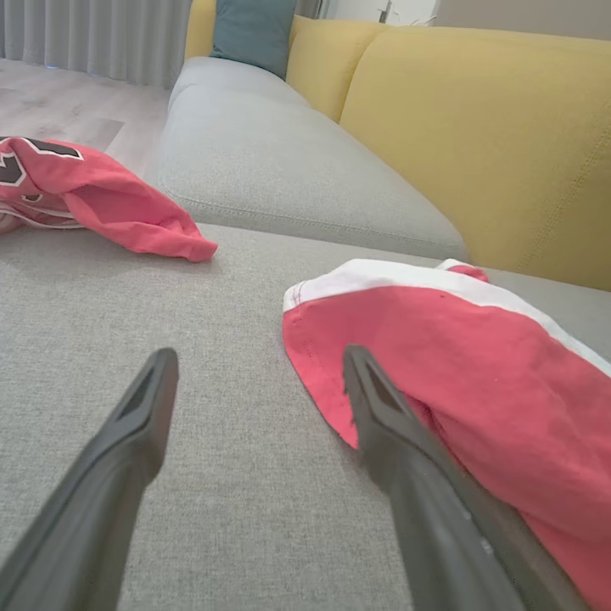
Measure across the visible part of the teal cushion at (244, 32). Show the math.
True size ≈ 44.1 cm
Endpoints: (214, 28), (288, 39)
Apparent size = √((288 − 214)² + (39 − 28)²) = 75 px
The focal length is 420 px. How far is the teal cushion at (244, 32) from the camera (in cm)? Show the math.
Depth = focal length × true size ÷ apparent size = 420 × 44.1 ÷ 75 = 247.0 cm
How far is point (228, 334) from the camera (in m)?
0.28
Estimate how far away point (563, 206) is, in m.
0.62
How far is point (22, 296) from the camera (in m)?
0.27
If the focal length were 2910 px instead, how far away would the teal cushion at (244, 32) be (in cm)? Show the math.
Depth = focal length × true size ÷ apparent size = 2910 × 44.1 ÷ 75 = 1711.1 cm
